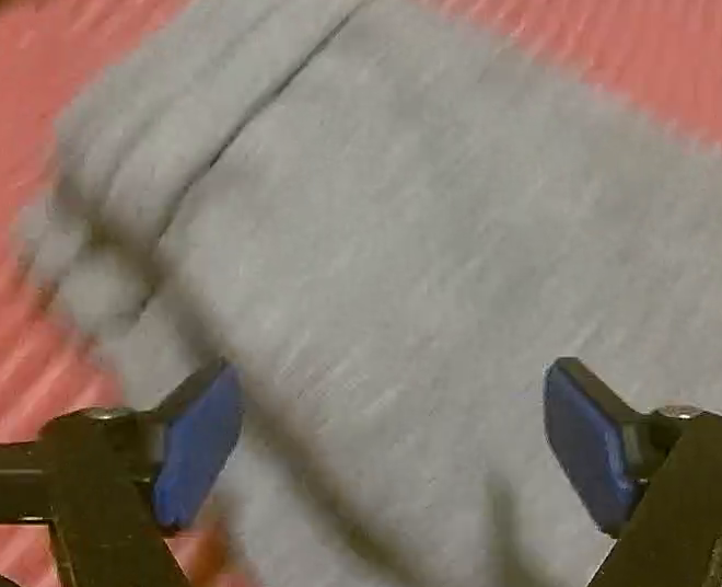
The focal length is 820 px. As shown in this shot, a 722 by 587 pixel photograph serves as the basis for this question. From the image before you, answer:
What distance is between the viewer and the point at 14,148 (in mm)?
279

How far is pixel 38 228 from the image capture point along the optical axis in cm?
23.8

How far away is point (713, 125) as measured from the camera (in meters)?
0.34

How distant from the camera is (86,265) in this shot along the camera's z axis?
0.23 meters

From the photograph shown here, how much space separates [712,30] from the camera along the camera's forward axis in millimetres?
402

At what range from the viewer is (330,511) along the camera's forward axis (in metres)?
0.20

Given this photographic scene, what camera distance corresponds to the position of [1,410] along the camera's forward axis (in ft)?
0.70

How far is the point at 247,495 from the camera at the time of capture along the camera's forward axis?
199 millimetres
